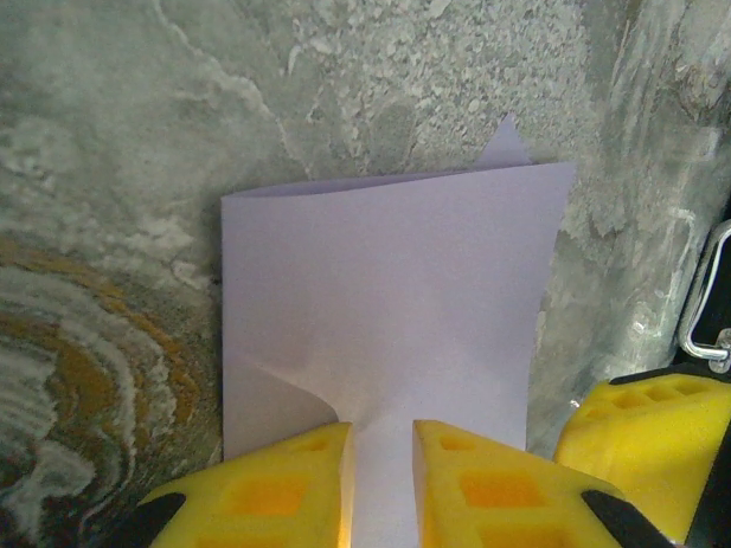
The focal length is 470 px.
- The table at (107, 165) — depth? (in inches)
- roughly 2.0in
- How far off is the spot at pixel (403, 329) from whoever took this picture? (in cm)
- roughly 9.7cm
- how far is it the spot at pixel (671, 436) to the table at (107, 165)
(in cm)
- roughly 17.3cm
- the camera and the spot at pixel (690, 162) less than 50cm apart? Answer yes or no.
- yes
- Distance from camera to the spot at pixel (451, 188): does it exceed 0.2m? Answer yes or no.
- no
